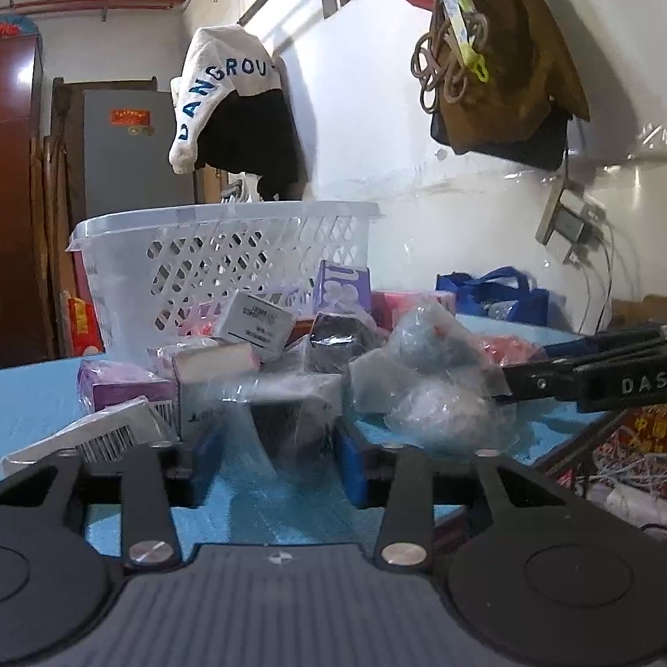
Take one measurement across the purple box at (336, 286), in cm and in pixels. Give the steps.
True span ≈ 4.2 cm
Opposite edges: (315, 286), (370, 286)
Apparent span = 370 - 315 = 55 px
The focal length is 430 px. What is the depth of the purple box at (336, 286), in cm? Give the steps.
Distance = focal length · true span / apparent span = 430 · 4.2 / 55 = 32.8 cm
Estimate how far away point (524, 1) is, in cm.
46.0
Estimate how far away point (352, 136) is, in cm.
121.6
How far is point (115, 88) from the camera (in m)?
2.58
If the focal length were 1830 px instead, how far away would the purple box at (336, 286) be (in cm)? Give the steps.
Distance = focal length · true span / apparent span = 1830 · 4.2 / 55 = 139.7 cm
